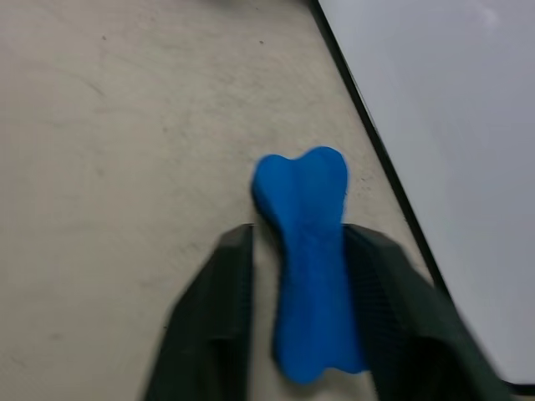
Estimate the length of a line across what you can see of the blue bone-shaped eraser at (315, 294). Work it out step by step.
True size ~ 6.4 cm
Edge pixels: (296, 159), (326, 367)
Size in pixels = sqrt((326 - 296)**2 + (367 - 159)**2) = 210 px
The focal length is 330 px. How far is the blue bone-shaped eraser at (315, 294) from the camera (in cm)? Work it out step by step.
Depth = focal length * true size / size in pixels = 330 * 6.4 / 210 = 10.1 cm
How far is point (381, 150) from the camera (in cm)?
16.7
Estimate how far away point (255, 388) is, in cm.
9.0
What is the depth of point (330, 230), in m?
0.103
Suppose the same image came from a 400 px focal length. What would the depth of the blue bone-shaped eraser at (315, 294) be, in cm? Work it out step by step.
Depth = focal length * true size / size in pixels = 400 * 6.4 / 210 = 12.2 cm
